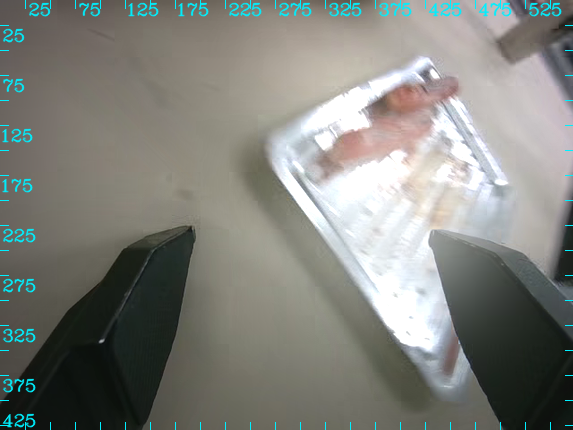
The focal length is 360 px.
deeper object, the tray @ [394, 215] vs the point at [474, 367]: the tray @ [394, 215]
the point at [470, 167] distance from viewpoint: 10.4 inches
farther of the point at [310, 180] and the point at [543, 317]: the point at [310, 180]
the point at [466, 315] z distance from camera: 3.2 inches
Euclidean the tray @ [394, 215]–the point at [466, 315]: 4.6 inches
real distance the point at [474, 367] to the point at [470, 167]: 8.8 inches
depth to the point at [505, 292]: 2.7 inches
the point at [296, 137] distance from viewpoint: 6.3 inches
